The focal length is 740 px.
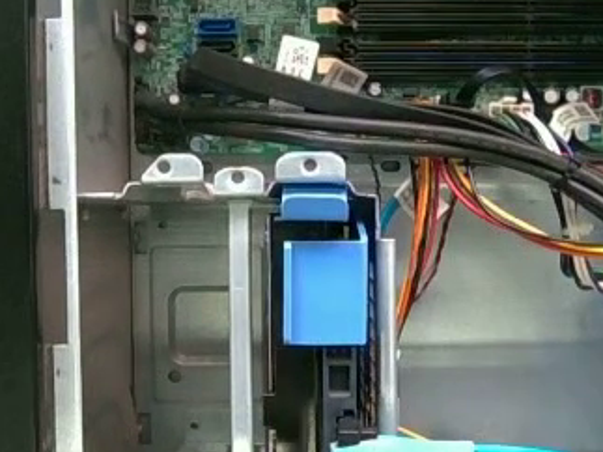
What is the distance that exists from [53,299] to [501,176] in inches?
8.82

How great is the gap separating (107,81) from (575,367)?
24.4 centimetres

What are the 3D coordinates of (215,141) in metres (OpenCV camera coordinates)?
(-0.037, -0.036, 0.319)

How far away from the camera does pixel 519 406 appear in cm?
34.1

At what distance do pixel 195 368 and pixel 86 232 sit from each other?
101 mm

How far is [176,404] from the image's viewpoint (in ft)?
1.115

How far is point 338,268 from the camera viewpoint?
0.603 ft

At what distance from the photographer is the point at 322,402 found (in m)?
0.190

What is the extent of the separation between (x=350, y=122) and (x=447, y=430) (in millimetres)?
167

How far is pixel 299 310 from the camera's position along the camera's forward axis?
18.4 centimetres

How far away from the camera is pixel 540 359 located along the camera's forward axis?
0.342 metres

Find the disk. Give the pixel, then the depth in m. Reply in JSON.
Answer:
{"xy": [325, 292], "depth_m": 0.184}

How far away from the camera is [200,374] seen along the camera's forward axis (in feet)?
1.116

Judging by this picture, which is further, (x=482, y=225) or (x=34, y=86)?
(x=482, y=225)

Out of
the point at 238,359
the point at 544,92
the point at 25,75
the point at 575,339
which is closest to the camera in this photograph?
the point at 25,75

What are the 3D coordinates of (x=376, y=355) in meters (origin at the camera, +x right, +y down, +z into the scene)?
(0.020, 0.035, 0.196)

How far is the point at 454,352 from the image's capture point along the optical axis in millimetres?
341

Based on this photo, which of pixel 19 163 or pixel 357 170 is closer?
pixel 19 163
